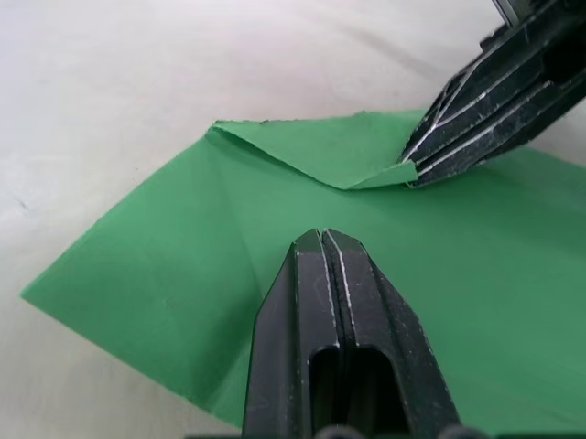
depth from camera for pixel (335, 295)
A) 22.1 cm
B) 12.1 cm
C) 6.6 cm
C
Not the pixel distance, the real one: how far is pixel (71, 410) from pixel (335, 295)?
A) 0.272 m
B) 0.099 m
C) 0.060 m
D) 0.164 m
C
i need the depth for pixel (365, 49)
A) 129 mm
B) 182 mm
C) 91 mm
B
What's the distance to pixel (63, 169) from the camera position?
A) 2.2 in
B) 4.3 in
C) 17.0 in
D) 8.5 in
B
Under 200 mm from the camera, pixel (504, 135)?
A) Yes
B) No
A
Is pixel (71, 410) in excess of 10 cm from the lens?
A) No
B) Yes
A
